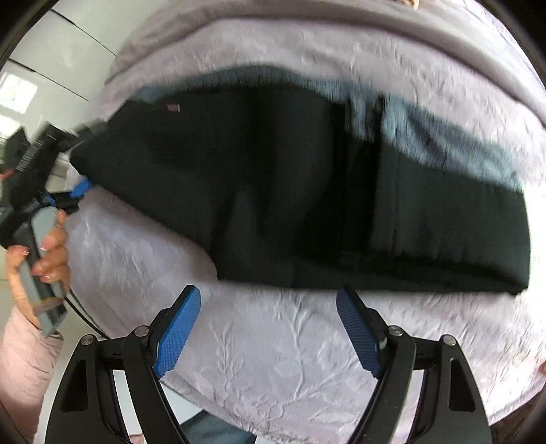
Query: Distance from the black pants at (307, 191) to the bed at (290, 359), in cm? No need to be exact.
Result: 13
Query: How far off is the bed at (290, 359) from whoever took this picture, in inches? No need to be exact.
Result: 6
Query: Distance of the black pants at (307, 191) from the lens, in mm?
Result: 145
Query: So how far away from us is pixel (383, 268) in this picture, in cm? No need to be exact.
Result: 13
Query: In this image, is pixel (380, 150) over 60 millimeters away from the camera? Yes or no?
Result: Yes
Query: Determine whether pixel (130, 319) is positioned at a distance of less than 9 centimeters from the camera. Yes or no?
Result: No
